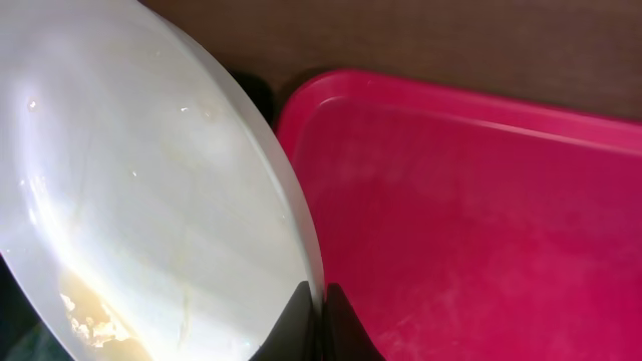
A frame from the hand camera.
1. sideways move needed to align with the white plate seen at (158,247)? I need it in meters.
0.067 meters left
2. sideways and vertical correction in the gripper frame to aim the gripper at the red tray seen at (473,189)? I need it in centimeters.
11.0 centimeters right, 3.1 centimeters down
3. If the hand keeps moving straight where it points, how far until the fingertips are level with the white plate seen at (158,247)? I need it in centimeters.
4.0 centimeters
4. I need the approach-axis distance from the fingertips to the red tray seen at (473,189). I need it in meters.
0.136 meters
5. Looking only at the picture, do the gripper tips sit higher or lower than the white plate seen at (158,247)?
lower
